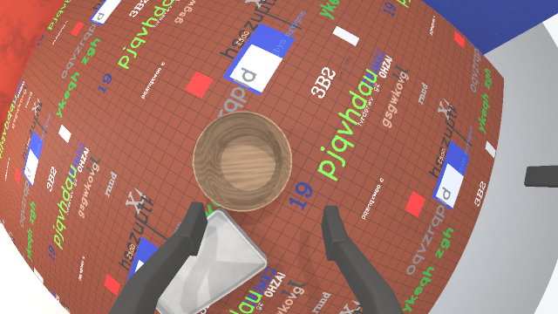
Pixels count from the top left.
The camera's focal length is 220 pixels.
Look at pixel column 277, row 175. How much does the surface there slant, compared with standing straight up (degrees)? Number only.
14
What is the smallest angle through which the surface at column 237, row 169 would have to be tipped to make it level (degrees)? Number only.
0
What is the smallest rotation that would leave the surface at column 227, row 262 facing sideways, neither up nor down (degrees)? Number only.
90
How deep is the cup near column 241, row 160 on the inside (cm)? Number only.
6
